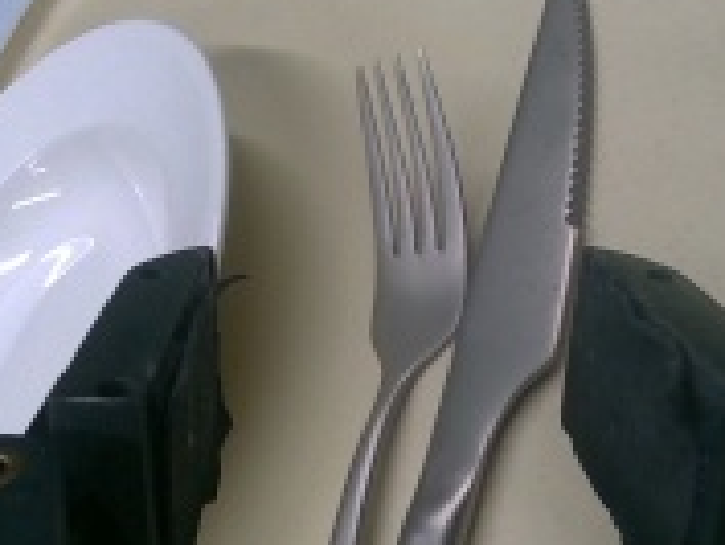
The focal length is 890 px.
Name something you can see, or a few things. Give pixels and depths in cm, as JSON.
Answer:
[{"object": "fork", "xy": [403, 219], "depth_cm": 19.5}]

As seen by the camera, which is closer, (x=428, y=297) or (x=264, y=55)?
(x=428, y=297)

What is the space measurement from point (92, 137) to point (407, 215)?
0.395ft

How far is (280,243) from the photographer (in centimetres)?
22.1

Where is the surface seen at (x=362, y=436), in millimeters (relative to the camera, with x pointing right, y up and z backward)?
(0, -32, -173)

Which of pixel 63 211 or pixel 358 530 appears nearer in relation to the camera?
pixel 358 530

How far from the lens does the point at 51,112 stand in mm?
279

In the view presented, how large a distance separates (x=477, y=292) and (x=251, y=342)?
6.5cm

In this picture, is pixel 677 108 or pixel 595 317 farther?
pixel 677 108

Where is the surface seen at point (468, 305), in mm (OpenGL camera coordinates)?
(20, -6, -171)

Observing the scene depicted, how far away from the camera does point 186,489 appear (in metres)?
0.08

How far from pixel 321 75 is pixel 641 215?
11.1 centimetres

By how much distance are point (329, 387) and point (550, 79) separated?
7.8 cm

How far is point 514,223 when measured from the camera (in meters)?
0.17

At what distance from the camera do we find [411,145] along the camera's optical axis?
203 millimetres

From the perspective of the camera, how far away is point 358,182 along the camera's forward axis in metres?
0.21

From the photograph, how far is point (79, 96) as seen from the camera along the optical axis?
271 millimetres

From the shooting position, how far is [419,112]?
0.21m
